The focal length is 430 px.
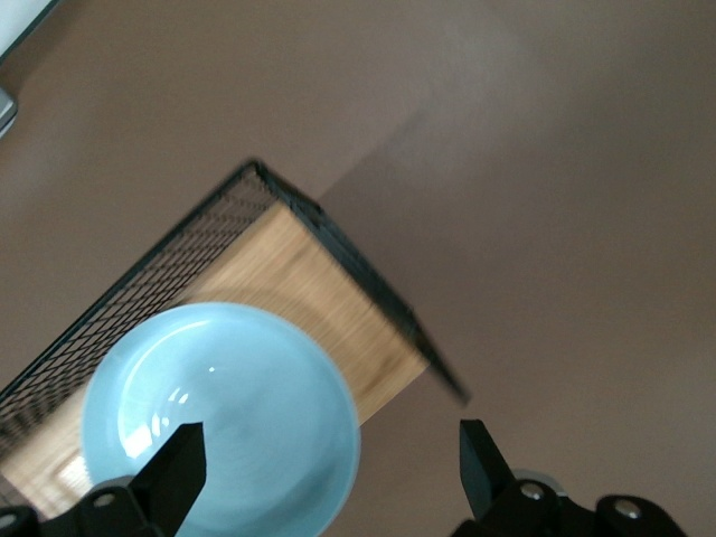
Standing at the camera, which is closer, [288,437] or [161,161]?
[288,437]

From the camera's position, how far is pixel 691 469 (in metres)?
0.460

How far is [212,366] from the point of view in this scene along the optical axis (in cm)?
28.8

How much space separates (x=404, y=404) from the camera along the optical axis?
46.2 cm

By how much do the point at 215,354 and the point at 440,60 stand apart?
0.348 meters

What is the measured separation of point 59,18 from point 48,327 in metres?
0.318

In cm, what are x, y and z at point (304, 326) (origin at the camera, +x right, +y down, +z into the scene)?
(-3.8, 3.8, 29.1)

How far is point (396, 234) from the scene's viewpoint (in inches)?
17.57

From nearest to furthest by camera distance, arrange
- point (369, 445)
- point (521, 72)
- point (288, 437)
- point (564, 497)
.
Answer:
point (564, 497) < point (288, 437) < point (521, 72) < point (369, 445)

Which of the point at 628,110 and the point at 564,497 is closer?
the point at 564,497

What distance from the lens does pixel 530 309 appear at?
45.0cm

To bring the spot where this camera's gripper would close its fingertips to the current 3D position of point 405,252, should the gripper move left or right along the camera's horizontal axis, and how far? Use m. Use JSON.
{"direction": "right", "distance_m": 0.057}

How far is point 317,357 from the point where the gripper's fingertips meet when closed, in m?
0.117

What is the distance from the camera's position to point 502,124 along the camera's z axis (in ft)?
1.422

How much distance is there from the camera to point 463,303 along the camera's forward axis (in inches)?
17.76

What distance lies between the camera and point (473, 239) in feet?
1.459

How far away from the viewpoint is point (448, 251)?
44.7 cm

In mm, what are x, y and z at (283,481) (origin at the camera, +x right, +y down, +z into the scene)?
(-52, 144, 292)

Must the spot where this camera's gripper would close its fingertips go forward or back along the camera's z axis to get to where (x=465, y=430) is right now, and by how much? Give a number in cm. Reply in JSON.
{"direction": "back", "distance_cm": 2.5}

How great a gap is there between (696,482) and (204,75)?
671 mm

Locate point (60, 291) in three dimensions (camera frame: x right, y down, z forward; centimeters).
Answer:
(-32.0, 2.3, 45.8)

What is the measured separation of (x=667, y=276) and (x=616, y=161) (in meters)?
0.131

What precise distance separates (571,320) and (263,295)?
328mm

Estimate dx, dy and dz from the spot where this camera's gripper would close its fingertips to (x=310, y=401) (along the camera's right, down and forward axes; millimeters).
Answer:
(-23, 27, 123)

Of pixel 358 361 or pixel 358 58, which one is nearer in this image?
pixel 358 361

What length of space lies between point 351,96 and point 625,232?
312mm

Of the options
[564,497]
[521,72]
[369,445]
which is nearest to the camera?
[564,497]
